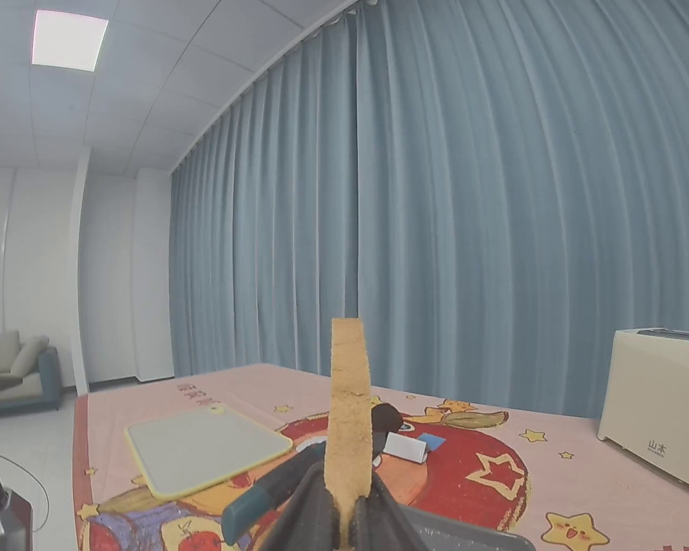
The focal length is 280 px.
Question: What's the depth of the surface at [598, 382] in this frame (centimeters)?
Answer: 61.9 centimeters.

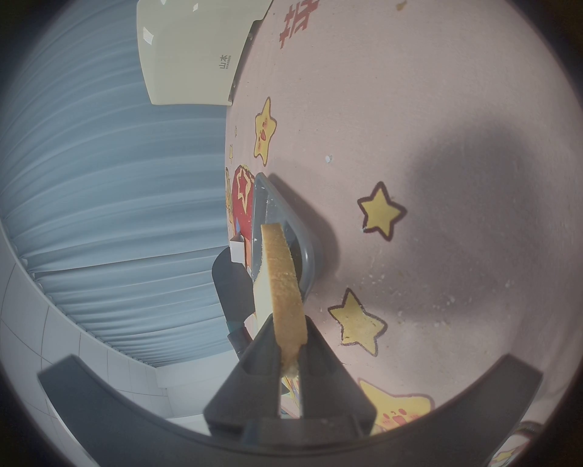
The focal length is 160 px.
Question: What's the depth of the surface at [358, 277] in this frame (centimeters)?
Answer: 6.7 centimeters.

